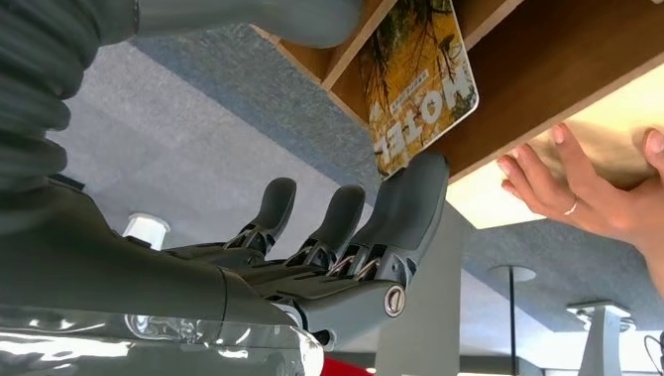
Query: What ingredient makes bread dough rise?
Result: Yeast
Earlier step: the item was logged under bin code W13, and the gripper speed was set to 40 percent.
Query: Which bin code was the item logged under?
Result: W13
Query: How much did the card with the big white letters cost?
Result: I can't tell its price from the photo.
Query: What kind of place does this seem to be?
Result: It looks like an indoor room with a grey carpeted floor.
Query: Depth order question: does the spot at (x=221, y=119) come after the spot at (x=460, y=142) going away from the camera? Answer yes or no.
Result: yes
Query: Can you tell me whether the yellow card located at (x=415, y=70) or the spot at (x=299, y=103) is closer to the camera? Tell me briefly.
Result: It's the yellow card located at (x=415, y=70).
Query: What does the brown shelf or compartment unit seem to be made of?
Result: It seems to be made of wood.
